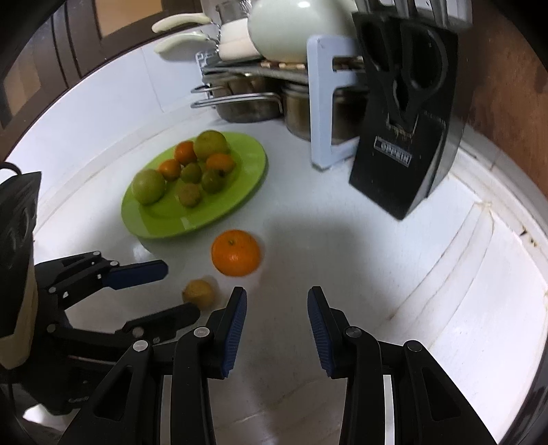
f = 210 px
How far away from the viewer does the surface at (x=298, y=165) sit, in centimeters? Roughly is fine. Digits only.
27
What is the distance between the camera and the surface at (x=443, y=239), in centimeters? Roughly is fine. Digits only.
18
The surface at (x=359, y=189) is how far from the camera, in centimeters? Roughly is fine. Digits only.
23
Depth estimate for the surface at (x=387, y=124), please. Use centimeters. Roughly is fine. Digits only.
16
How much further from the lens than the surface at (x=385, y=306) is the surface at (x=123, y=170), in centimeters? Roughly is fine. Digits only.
20
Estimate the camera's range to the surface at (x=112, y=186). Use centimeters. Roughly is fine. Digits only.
32
